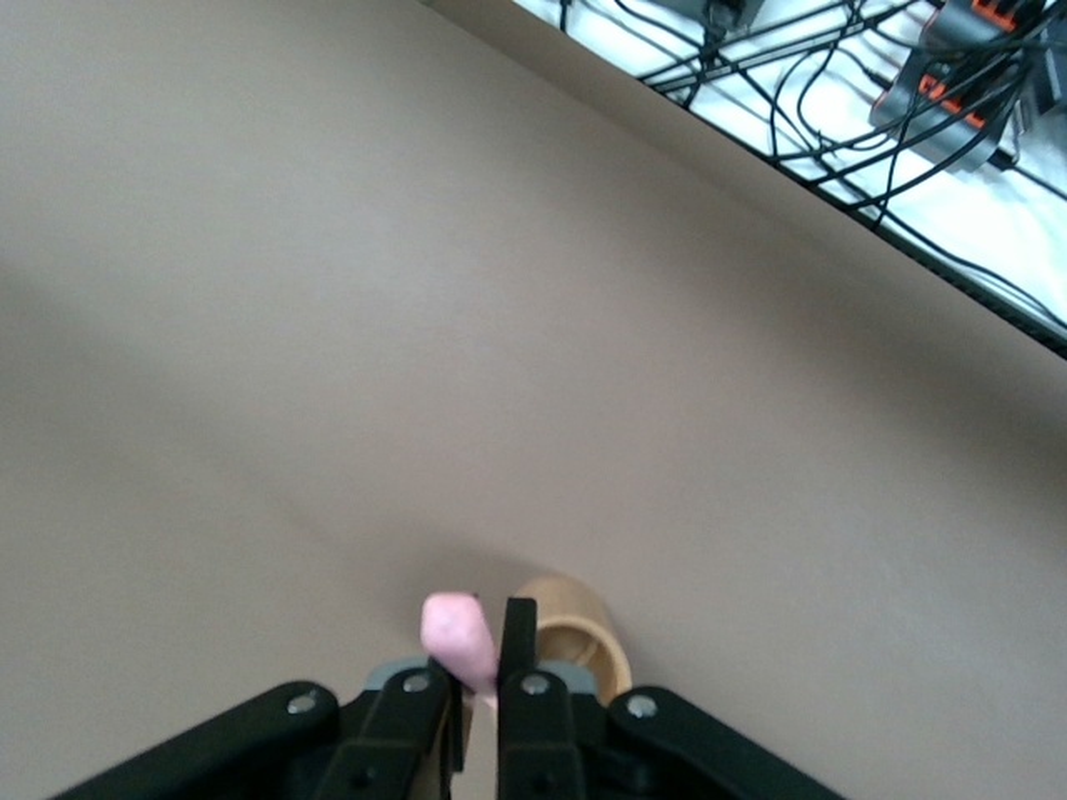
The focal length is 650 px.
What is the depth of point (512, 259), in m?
0.503
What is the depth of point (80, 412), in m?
0.500
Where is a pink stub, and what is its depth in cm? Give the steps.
Location: (457, 637)
Edge pixels: (458, 594), (458, 677)
Apparent size = 677 - 594 = 83 px
Physical size ≈ 1.6 cm
Distance from the camera = focal length × physical size / apparent size = 650 × 1.6 / 83 = 12.5 cm
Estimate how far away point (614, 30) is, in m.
0.513
